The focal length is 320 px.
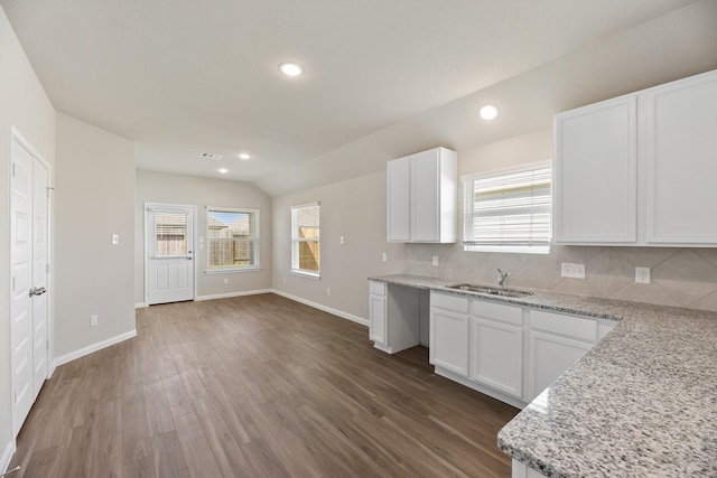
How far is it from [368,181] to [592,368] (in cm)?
398

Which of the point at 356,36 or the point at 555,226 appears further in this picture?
the point at 555,226

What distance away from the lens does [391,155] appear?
4148 mm

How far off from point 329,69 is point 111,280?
147 inches

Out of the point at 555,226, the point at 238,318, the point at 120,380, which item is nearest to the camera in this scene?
the point at 555,226

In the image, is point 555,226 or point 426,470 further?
point 555,226

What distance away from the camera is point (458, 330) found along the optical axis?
2.95m

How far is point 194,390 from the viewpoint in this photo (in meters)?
2.87

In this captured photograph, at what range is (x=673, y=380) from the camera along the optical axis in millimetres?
1065

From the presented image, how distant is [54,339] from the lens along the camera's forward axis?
3.37 metres

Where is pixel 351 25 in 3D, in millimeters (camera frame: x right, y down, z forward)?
(-45, -1323, 1978)

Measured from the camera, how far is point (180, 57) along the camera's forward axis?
232cm

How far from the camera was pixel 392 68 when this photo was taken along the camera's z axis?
245cm

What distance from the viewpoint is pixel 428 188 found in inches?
140

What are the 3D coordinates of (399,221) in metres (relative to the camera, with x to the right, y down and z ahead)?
(0.50, -0.22, 3.91)

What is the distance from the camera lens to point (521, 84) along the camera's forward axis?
2549 mm

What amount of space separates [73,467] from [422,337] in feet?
10.8

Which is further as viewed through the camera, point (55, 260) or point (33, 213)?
point (55, 260)

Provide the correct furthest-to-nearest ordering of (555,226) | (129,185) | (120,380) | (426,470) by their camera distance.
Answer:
(129,185) → (120,380) → (555,226) → (426,470)

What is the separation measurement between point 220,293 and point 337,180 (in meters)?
3.77

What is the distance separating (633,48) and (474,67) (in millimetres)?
954

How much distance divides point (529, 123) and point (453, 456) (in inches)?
108

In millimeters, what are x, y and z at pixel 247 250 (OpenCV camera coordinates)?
(-2615, 263, 7504)
